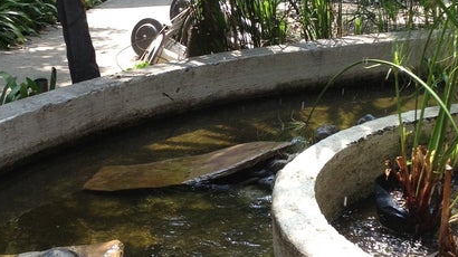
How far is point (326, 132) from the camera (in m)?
5.375
